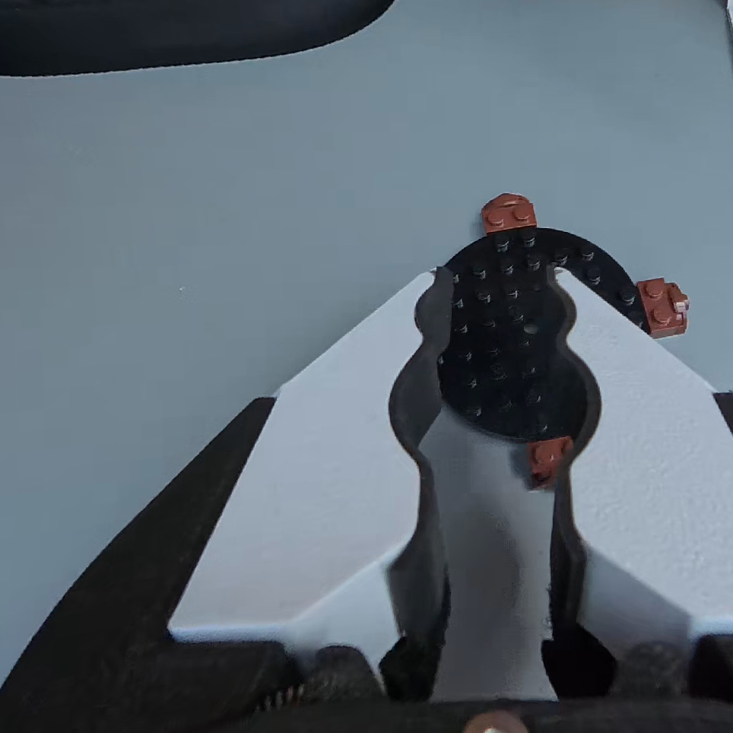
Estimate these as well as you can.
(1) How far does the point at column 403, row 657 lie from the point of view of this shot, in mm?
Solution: 151 millimeters or so.
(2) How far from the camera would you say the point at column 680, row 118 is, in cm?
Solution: 18.1 centimeters, roughly.
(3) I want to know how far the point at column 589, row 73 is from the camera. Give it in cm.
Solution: The point at column 589, row 73 sits about 19.5 centimeters away.
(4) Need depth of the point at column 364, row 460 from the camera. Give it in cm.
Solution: Estimated at 8.6 centimeters.
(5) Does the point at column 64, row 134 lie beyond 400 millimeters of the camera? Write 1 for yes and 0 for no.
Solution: 0
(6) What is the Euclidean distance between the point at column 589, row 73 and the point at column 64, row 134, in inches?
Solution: Around 7.2 inches, point to point.
